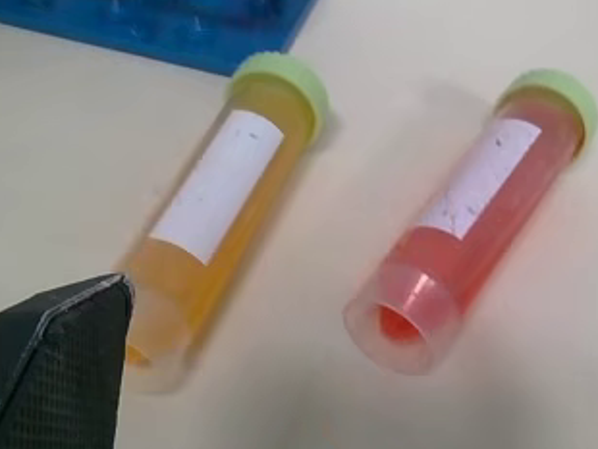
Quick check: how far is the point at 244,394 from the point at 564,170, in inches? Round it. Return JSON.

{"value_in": 5}

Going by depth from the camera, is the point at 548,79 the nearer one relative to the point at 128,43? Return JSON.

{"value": true}

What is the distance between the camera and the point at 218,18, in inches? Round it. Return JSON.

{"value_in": 12}

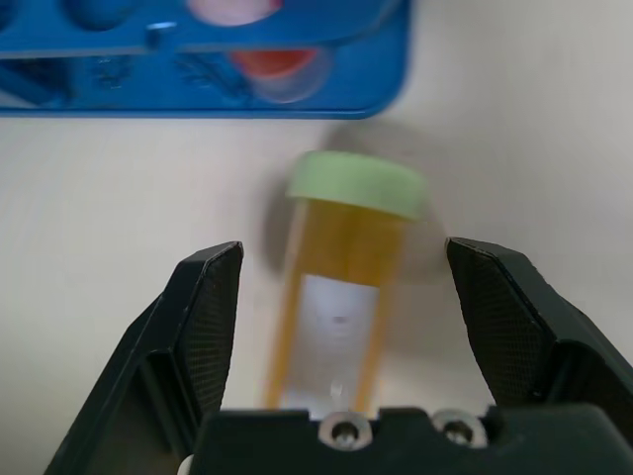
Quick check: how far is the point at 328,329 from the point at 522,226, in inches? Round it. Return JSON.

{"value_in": 2}

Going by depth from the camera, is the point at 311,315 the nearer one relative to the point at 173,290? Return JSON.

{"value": false}

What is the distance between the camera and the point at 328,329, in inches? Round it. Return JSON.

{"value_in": 4}

